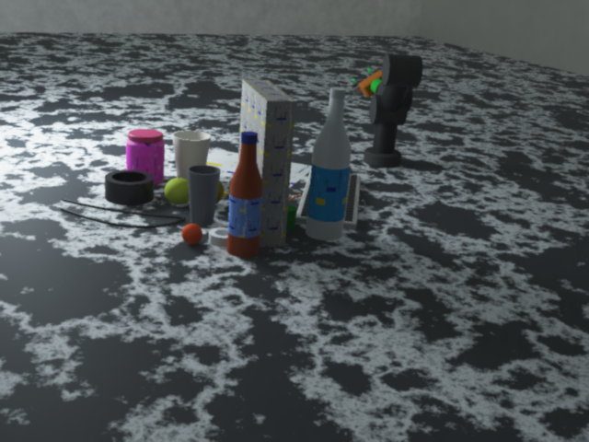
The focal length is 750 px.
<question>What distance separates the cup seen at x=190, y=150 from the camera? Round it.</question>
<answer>The depth at the cup seen at x=190, y=150 is 6 ft.</answer>
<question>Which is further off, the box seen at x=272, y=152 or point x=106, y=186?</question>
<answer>Ranking the box seen at x=272, y=152 and point x=106, y=186 by depth, the farther comes out as point x=106, y=186.</answer>
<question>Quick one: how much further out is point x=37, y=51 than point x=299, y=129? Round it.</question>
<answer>Point x=37, y=51 is more remote from the camera than point x=299, y=129 by 3 ft.</answer>
